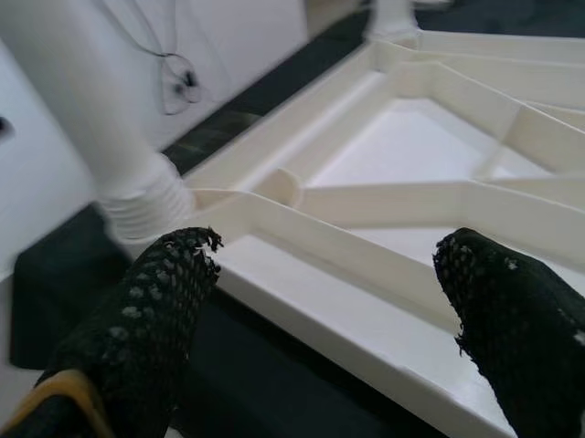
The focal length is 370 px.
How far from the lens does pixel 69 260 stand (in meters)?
0.281

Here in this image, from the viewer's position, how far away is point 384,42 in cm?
39.1

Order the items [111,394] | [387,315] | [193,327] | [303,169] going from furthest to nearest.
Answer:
[303,169] → [387,315] → [193,327] → [111,394]

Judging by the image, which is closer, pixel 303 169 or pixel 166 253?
pixel 166 253

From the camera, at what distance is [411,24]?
1.295 feet

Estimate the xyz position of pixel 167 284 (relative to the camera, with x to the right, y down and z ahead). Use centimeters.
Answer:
(-2.6, 1.4, 7.3)

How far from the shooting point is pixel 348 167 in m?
0.309

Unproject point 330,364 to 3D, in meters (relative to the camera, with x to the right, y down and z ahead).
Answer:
(0.019, 0.080, 0.195)

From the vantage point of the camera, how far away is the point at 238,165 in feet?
0.924

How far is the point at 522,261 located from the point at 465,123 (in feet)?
0.974

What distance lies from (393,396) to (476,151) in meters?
0.217

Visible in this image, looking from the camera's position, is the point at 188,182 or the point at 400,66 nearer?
the point at 188,182

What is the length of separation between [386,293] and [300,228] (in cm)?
6.4

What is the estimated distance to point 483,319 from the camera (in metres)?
0.077

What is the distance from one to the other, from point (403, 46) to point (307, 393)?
14.40 inches

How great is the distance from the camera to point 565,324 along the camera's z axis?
0.205 ft

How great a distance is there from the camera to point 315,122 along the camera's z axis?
0.343 metres

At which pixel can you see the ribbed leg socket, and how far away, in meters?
[138,204], 0.221 meters
